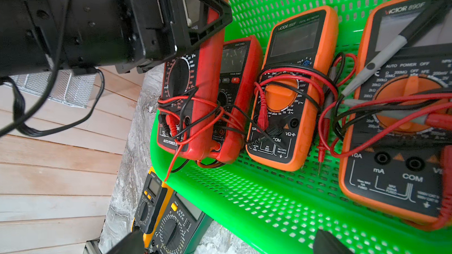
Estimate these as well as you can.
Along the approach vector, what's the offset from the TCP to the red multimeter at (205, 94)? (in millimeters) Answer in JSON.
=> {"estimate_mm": 122}
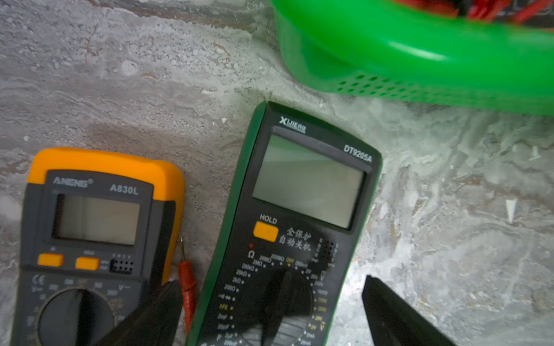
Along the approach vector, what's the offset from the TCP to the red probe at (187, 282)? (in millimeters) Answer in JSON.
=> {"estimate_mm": 19}
